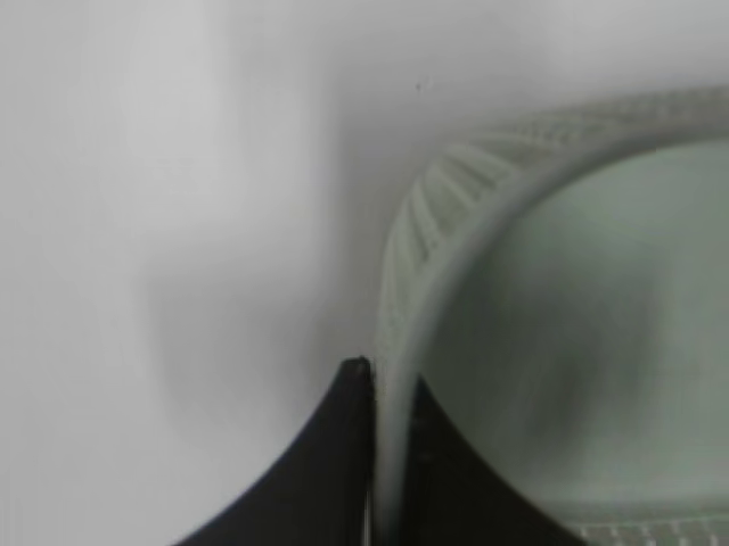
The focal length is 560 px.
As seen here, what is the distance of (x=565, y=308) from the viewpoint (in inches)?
6.25

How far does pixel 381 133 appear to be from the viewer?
5.98 inches

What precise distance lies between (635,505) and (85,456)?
0.176 m

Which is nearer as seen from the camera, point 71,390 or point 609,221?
point 609,221

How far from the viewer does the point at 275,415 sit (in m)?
0.179

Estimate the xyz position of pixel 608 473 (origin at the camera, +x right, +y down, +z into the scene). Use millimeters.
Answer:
(74, 67, 174)

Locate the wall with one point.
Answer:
[400, 341]

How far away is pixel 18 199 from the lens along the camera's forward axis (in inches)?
6.22

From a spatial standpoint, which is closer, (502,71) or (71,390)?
(502,71)

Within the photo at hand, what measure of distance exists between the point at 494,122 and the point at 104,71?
10.4 centimetres

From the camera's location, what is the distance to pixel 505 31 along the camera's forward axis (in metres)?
0.144

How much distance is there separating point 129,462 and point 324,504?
0.142 meters

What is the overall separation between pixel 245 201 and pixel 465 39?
73 mm

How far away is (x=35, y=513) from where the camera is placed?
0.627ft

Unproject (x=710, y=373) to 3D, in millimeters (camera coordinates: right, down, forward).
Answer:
(101, 34, 167)

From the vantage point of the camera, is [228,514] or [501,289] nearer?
[228,514]

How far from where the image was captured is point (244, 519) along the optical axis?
65 millimetres

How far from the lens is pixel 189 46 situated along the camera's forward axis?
0.477 ft
